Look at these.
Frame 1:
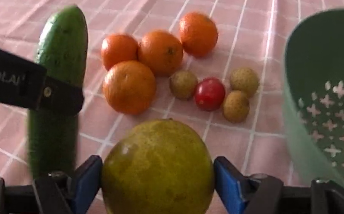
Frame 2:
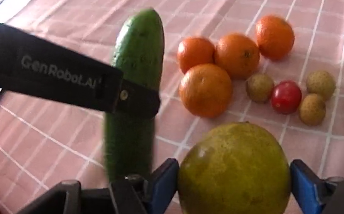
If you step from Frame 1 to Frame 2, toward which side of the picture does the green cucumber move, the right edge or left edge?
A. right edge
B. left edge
A. right edge
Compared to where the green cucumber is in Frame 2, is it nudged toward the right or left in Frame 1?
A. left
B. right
A. left
